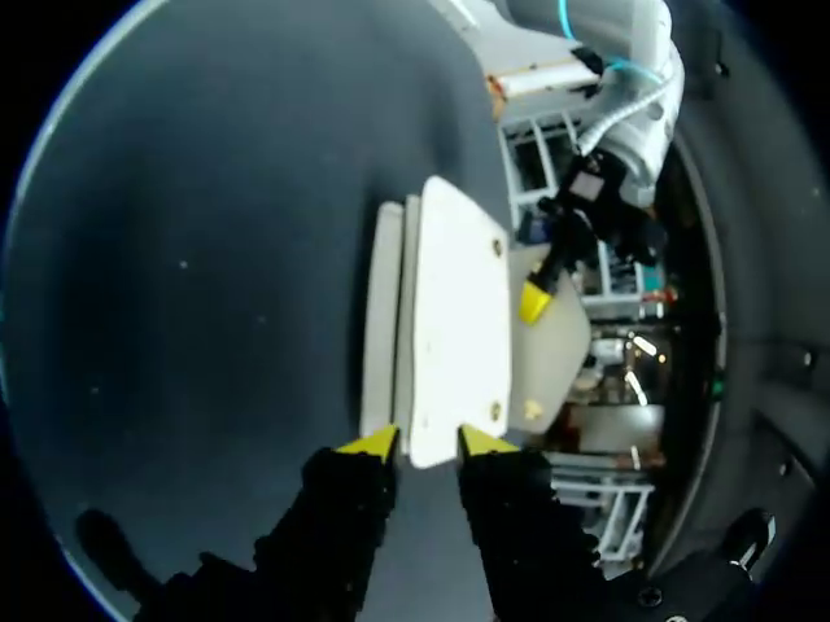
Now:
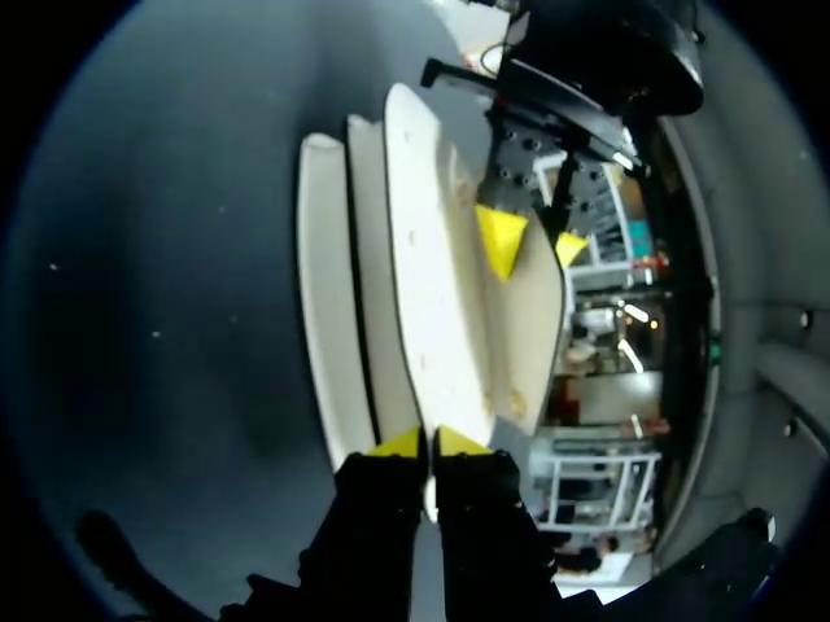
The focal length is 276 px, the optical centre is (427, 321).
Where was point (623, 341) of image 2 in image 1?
[630, 373]
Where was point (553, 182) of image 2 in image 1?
hidden
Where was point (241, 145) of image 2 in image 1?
[316, 198]
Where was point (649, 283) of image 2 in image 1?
[659, 316]
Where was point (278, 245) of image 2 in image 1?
[339, 272]
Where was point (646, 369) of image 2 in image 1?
[650, 403]
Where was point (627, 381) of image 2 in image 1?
[629, 413]
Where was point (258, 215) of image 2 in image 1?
[328, 251]
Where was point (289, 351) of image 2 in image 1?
[341, 342]
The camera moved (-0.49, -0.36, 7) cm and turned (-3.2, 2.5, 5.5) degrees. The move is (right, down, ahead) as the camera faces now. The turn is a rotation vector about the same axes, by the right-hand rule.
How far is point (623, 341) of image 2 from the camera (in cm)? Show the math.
Match in image 1: (630, 373)
Lens distortion: too large to triangulate
Depth by eye ≈ 347.8 cm
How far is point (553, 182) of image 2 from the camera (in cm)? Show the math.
Match in image 1: hidden, so can't triangulate
Depth by eye ≈ 232.2 cm
